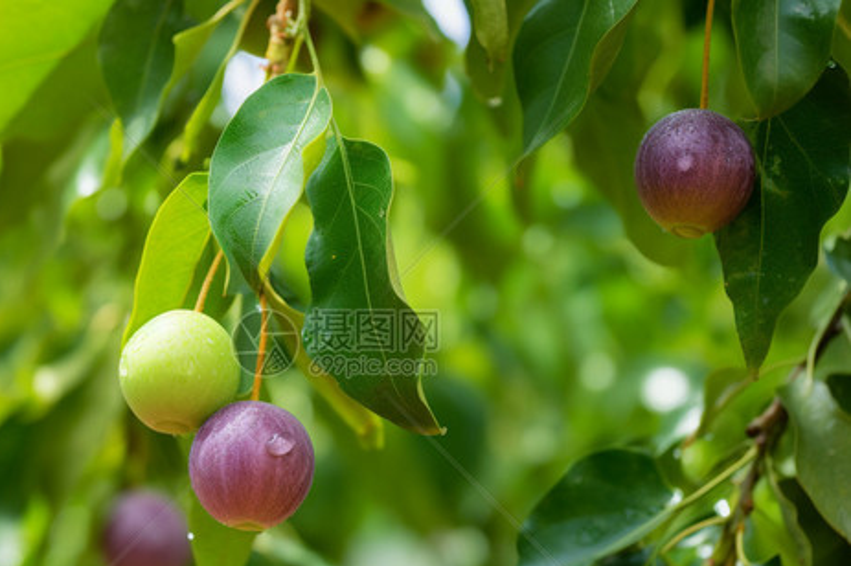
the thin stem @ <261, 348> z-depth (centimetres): 64.1
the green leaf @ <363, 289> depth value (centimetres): 62.8
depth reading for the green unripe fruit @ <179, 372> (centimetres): 61.5
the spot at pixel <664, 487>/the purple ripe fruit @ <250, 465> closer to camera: purple ripe fruit @ <250, 465>
